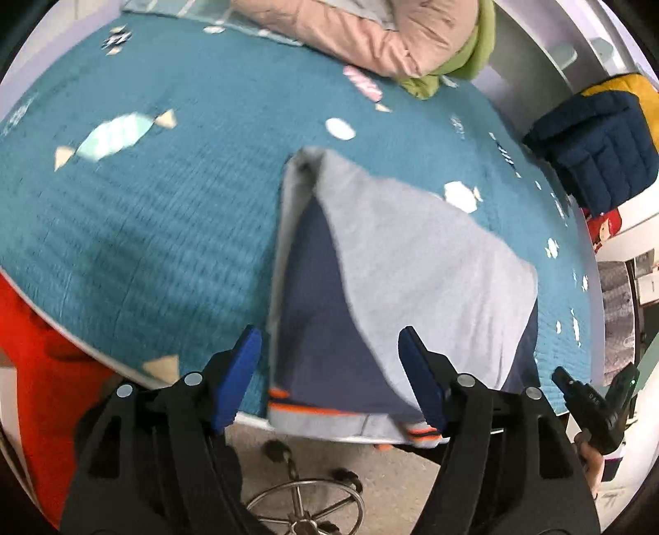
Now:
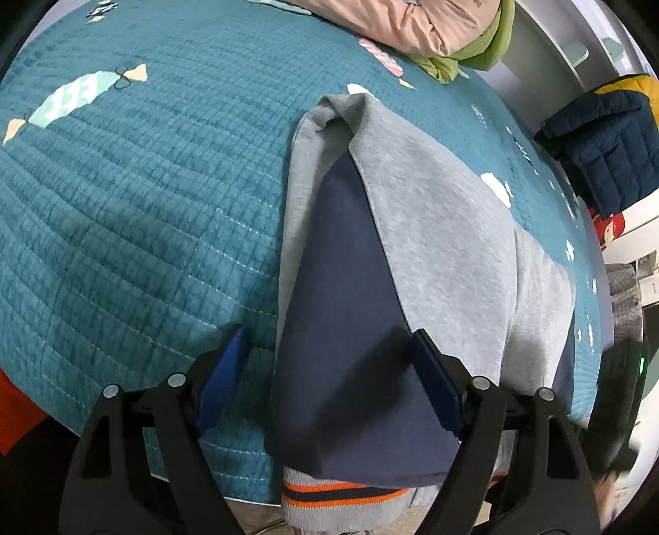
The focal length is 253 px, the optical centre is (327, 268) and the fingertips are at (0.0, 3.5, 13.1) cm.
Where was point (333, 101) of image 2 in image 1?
[305, 153]
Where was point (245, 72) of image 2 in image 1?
[248, 116]
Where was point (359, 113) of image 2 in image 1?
[321, 166]
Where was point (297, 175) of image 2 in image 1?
[285, 205]
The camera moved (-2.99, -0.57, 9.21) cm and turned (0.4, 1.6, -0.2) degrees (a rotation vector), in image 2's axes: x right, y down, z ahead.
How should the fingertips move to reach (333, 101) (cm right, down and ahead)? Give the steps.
Same point in image 1: (305, 153)
Lens distortion: too large to triangulate
Depth by eye ≈ 16.4 cm
Right of the camera ≈ 0.5 cm
Down from the camera ≈ -12.9 cm
From the fingertips = (right, down, depth) - fingertips = (0.5, -12.9, 16.4) - (0.0, 3.5, 13.1) = (0.5, -16.4, 3.3) cm
Between the fingers? no
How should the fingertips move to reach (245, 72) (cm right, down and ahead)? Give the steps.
Same point in image 1: (248, 116)
Lens distortion: too large to triangulate
Depth by eye ≈ 17.7 cm
Right of the camera ≈ -7.8 cm
Down from the camera ≈ -18.8 cm
From the fingertips = (right, down, depth) - fingertips = (-7.8, -18.8, 17.7) - (0.0, 3.5, 13.1) = (-7.8, -22.3, 4.6) cm
Between the fingers? no
